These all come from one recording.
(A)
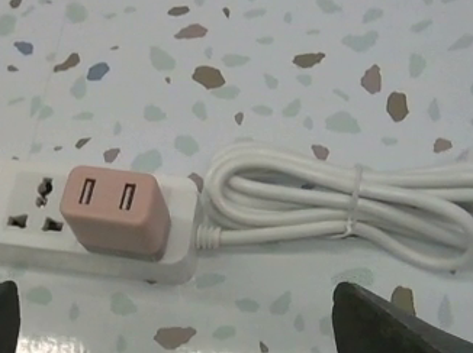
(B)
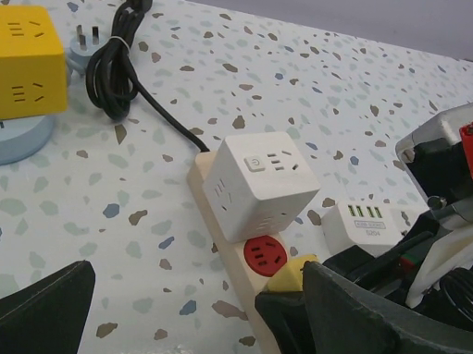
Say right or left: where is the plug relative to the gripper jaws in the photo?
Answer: Left
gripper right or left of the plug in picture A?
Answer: Right
